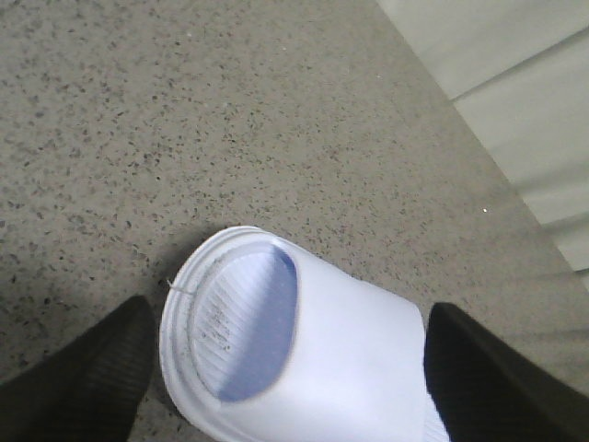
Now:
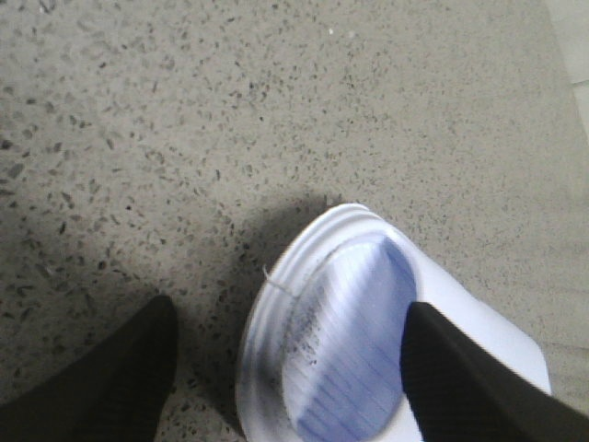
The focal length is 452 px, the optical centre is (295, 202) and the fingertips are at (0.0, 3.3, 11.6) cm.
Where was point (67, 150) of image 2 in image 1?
[9, 225]
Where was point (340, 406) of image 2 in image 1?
[252, 377]
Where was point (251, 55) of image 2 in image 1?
[141, 135]
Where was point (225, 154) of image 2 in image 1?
[132, 208]
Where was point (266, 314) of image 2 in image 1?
[172, 310]
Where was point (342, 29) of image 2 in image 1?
[216, 101]
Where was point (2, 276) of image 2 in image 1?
out of view
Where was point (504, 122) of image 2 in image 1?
[386, 144]
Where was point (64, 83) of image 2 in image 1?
[1, 181]
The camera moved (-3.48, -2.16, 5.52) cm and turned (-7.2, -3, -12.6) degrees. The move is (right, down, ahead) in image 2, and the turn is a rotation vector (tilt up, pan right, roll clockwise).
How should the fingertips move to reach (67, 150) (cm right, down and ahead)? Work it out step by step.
In image 1: (9, 225)
Lens distortion: small
With the camera's turn undone = (9, 225) rotated by (7.2, 3, 12.6) degrees = (46, 110)
Shift in y = 110 - 150 = -40 px
Pixels from centre = 110 - 202 = -92 px
Depth = (focal length * move down - pixels from centre * move ahead) / shift = (452 * (-2.16) - (-92) * 5.52) / (-40) = (-976.32 - (-507.84)) / (-40) = -468.48 / (-40) = 11.7 cm
Right of the camera = (x - centre x) * depth / focal length = (67 - 295) * 11.7 / 452 = -5.9 cm
Down from the camera = (y - centre y) * depth / focal length = (150 - 202) * 11.7 / 452 = -1.3 cm
From the fingertips = (right, down, depth) - fingertips = (-5.9, -1.3, 11.7) - (0.0, 3.3, 11.6) = (-5.9, -4.6, 0.1) cm
Between the fingers? no
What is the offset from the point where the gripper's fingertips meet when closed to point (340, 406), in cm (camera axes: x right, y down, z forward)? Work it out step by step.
In image 1: (252, 377)
Lens distortion: small
With the camera's turn undone = (252, 377) rotated by (7.2, 3, 12.6) degrees = (247, 304)
Shift in y = 304 - 406 = -102 px
Pixels from centre = 304 - 202 = 102 px
Depth = (focal length * move down - pixels from centre * move ahead) / shift = (452 * (-2.16) - 102 * 5.52) / (-102) = (-976.32 - 563.04) / (-102) = -1539.36 / (-102) = 15.1 cm
Right of the camera = (x - centre x) * depth / focal length = (340 - 295) * 15.1 / 452 = 1.5 cm
Down from the camera = (y - centre y) * depth / focal length = (406 - 202) * 15.1 / 452 = 6.8 cm
From the fingertips = (right, down, depth) - fingertips = (1.5, 6.8, 15.1) - (0.0, 3.3, 11.6) = (1.5, 3.5, 3.5) cm
Between the fingers? no
